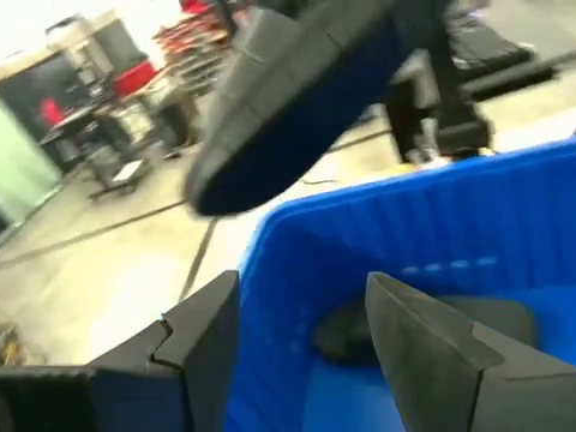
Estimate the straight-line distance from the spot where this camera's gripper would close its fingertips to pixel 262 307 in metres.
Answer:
0.387

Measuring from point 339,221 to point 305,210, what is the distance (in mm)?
46

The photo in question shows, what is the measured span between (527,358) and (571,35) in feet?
3.538

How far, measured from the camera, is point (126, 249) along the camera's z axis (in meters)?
3.034

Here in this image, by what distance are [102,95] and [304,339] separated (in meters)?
4.108

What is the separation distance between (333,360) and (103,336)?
7.031 ft

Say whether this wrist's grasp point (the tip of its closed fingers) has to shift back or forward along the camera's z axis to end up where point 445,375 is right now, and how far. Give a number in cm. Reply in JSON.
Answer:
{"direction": "back", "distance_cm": 4.1}

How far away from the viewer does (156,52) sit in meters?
4.961

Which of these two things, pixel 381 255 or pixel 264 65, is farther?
pixel 381 255

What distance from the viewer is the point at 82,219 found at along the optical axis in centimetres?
405.1

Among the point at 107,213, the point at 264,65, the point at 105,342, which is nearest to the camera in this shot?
the point at 264,65

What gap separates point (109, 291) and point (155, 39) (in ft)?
11.961

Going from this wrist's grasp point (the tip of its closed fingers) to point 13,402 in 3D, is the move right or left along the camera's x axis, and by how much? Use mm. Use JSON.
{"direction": "left", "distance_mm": 30}

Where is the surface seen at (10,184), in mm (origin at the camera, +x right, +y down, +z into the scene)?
(-3498, -400, 4684)

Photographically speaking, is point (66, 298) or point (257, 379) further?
point (66, 298)

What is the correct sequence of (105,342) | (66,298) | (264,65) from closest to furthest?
(264,65), (105,342), (66,298)

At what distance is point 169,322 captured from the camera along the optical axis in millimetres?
71

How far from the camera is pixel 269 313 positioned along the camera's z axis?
1.613 ft

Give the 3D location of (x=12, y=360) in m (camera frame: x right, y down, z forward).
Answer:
(-1.821, 0.956, 2.445)

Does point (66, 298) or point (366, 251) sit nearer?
point (366, 251)

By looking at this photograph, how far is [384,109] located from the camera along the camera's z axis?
3.238 ft

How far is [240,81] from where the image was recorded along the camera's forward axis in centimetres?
21.5

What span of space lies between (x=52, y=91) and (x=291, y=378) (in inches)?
161.51

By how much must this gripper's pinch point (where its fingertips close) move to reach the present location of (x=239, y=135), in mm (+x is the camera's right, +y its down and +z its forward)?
(-32, -65, 105)

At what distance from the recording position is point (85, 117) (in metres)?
3.704

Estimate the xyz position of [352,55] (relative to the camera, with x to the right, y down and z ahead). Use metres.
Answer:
(0.033, -0.083, 0.202)

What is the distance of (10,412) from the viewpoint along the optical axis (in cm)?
3.5
